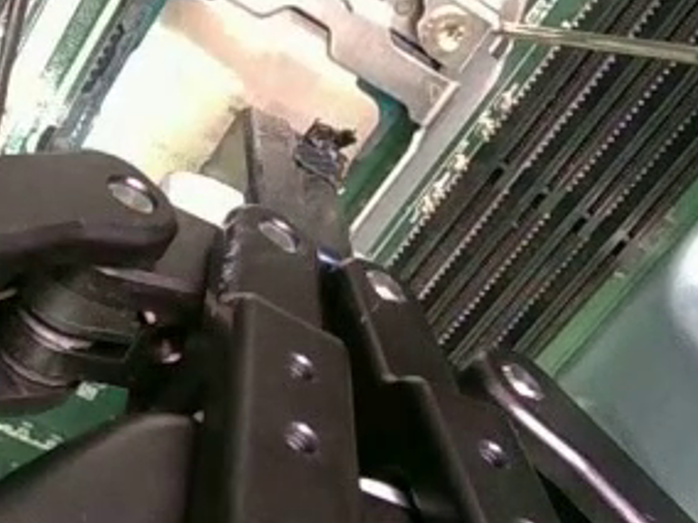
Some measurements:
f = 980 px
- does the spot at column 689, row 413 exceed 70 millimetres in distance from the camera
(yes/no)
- yes
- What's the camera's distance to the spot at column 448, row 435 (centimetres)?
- Maybe 10 centimetres.
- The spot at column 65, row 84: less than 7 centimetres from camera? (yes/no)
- no
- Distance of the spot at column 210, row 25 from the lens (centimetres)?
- That's 16 centimetres.
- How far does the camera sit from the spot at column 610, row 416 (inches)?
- Around 8 inches.
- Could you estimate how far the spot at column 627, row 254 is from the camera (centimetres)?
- It's 20 centimetres away.
